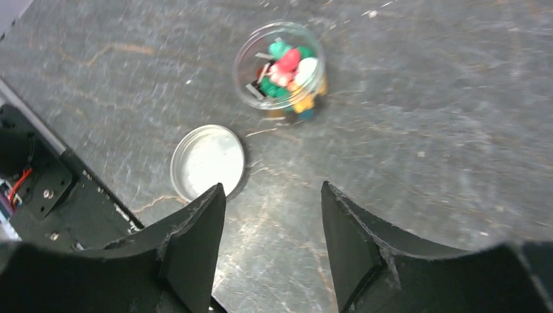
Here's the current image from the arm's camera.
At what distance from the camera does the spot at column 218, row 197 appear? Round it. Reply in plain English.
The spot at column 218, row 197 is at a depth of 0.13 metres.
At what distance from the camera does the spot at column 532, row 94 appear? Round it. Reply in plain English.
The spot at column 532, row 94 is at a depth of 0.25 metres.
At what distance from the camera does the spot at column 336, row 203 appear? Round it. Reply in plain English.
The spot at column 336, row 203 is at a depth of 0.11 metres.
At what distance from the camera does the spot at column 455, row 36 appear? Round it. Reply in plain English.
The spot at column 455, row 36 is at a depth of 0.28 metres.
At what distance from the camera does the spot at column 394, row 207 appear? Round it. Reply in plain English.
The spot at column 394, row 207 is at a depth of 0.25 metres.
At what distance from the camera does the spot at column 108, row 205 appear? Round it. Reply in plain English.
The spot at column 108, row 205 is at a depth of 0.34 metres.
I'm checking: the spot at column 163, row 249 further than 0.03 metres from the camera? Reply YES or NO.
YES.
The spot at column 532, row 94 and the spot at column 336, row 203: distance? Round it. Reply in plain English.
Measured point to point, the spot at column 532, row 94 and the spot at column 336, row 203 are 0.25 metres apart.
